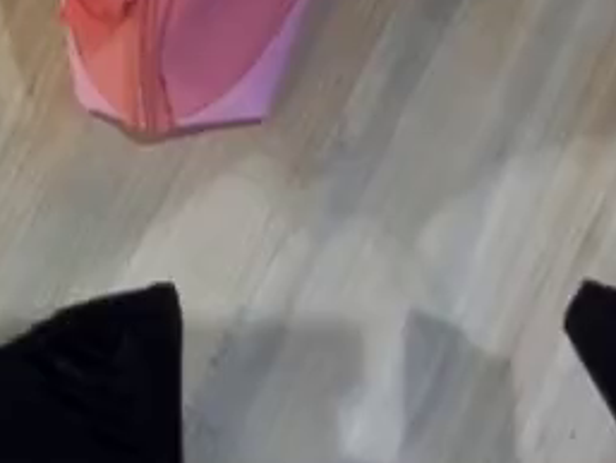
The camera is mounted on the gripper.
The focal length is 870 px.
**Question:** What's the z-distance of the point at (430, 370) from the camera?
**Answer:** around 34.8 cm

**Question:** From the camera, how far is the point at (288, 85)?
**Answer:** around 35.8 cm

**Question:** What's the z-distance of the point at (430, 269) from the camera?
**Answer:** around 35.6 cm

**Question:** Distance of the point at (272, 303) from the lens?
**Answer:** around 34.0 cm

